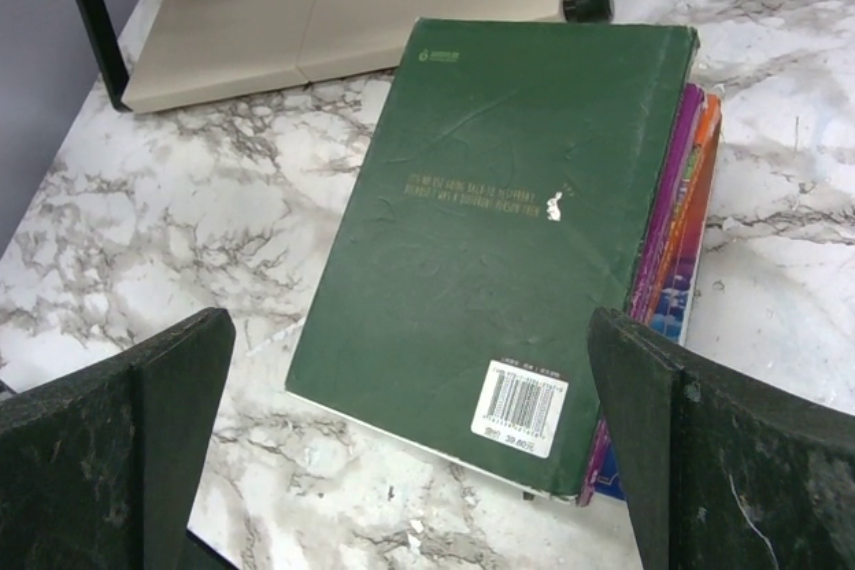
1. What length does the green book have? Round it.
~21cm
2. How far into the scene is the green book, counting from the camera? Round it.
~28cm
